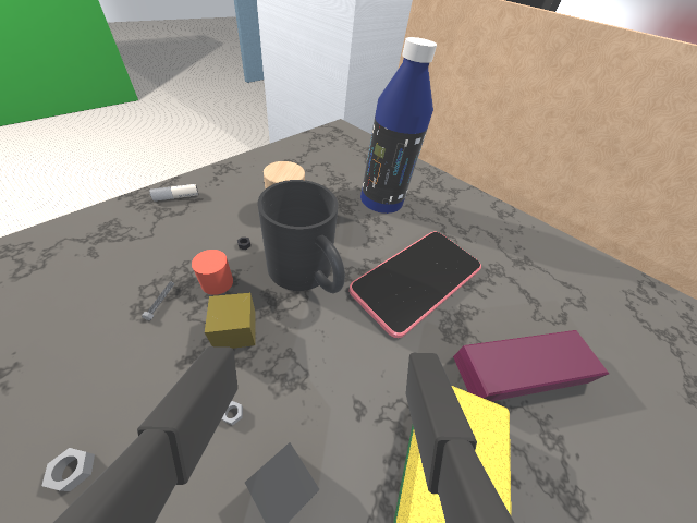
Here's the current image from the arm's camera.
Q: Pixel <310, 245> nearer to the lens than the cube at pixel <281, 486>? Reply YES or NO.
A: NO
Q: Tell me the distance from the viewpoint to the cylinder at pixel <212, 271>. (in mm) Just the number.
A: 252
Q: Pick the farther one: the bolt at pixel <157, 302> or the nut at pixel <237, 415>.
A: bolt
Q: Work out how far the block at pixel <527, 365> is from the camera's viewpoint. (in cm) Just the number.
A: 23.5
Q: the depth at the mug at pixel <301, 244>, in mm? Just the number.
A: 238
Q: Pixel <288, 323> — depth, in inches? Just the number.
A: 10.4
